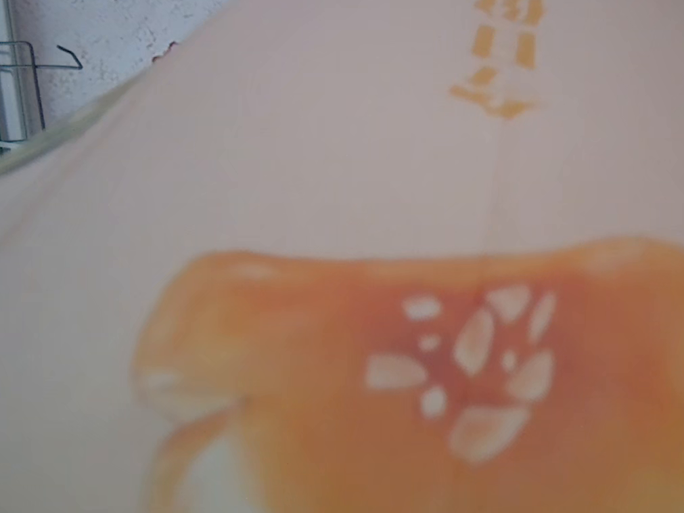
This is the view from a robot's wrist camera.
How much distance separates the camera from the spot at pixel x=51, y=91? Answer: 21.0 in
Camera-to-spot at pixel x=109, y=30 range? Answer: 22.4 in
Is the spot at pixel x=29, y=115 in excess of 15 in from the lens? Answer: yes
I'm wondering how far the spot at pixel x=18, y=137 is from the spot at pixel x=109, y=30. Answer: 5.9 in
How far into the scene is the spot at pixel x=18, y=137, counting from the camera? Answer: 20.0 in
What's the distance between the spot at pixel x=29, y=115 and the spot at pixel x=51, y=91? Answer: 1.4 in
